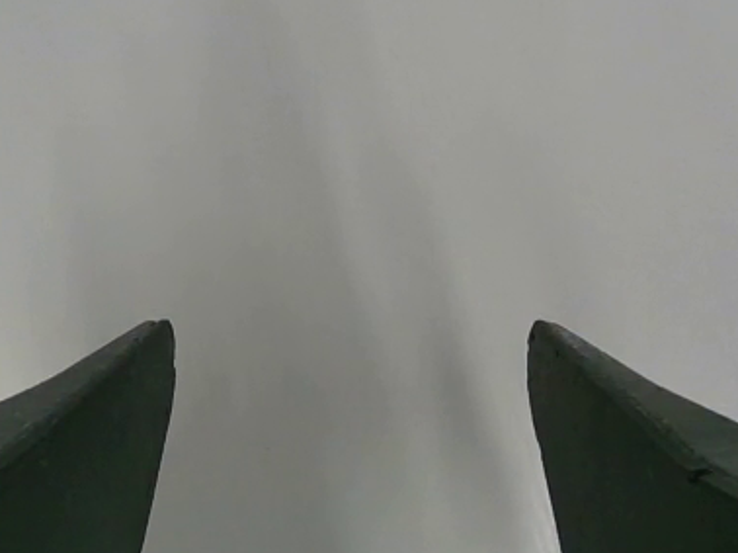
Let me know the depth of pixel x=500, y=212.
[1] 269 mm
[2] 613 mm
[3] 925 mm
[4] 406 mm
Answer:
[1]
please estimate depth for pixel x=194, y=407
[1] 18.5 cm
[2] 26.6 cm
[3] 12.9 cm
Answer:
[2]
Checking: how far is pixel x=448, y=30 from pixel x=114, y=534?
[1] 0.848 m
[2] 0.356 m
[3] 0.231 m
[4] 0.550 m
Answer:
[3]
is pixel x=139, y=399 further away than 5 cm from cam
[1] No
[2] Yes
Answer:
[2]
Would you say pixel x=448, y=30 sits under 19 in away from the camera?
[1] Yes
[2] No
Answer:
[1]
